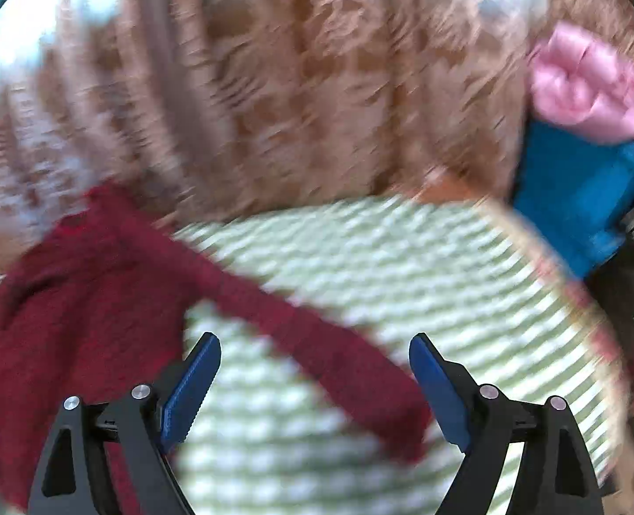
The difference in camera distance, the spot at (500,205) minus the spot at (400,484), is two hundred eighty-two millimetres.
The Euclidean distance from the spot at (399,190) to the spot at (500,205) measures two hundred ten millimetres.
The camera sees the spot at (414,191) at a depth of four hundred sixty-one millimetres.
